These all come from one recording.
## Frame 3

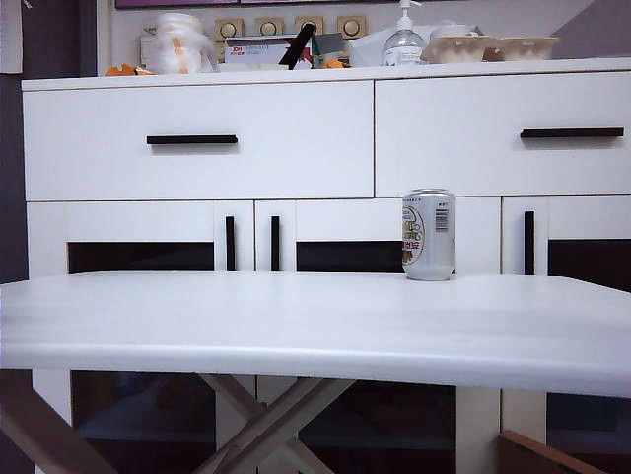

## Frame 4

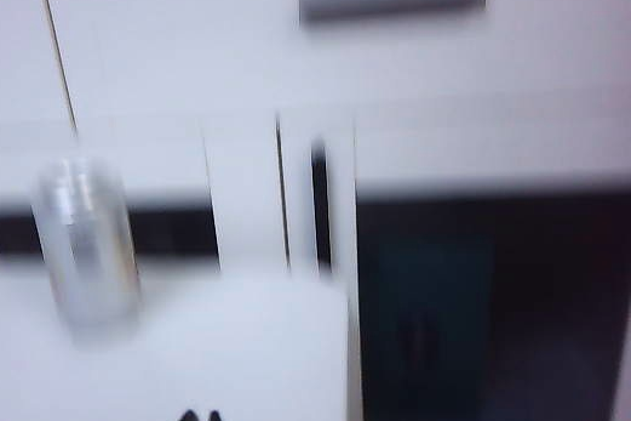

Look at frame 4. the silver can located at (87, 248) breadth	6.4 cm
